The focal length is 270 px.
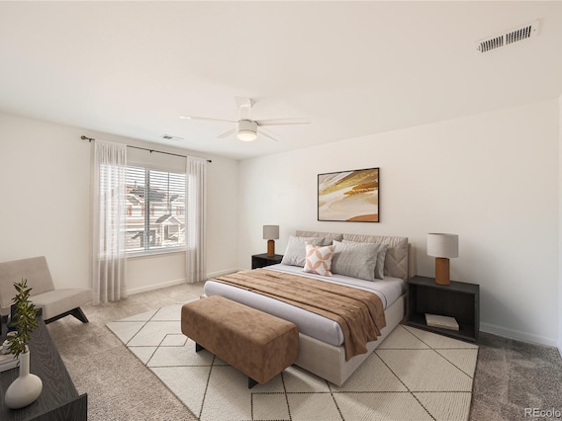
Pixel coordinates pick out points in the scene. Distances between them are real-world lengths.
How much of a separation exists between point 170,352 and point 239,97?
261 centimetres

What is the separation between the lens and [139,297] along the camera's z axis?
13.7 feet

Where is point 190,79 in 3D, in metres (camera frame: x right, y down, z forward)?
(-0.81, -1.17, 2.38)

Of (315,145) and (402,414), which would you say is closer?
(402,414)

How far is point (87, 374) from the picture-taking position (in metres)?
2.22

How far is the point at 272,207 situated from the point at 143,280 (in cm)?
263

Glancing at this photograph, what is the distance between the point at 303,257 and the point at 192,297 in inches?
73.5

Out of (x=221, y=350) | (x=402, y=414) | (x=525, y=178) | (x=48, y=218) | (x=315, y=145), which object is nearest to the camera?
(x=402, y=414)

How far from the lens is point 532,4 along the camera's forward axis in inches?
62.7

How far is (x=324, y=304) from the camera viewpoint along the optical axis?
249cm

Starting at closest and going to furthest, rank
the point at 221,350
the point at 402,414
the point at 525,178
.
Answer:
the point at 402,414 → the point at 221,350 → the point at 525,178

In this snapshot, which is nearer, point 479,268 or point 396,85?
point 396,85

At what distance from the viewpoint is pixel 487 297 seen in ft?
10.5

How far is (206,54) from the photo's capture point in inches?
79.4

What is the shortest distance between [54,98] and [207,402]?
3271 mm

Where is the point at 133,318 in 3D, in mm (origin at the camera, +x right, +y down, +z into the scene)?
(-1885, 1377, 3373)

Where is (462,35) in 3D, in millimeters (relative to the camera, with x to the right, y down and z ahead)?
(1198, -1163, 1836)

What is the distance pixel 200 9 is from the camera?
5.16ft

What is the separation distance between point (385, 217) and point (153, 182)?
12.6 feet

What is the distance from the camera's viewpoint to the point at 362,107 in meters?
3.05

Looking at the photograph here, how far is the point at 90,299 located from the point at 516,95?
5.21 m

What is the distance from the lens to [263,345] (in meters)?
1.95

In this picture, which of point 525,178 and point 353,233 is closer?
point 525,178
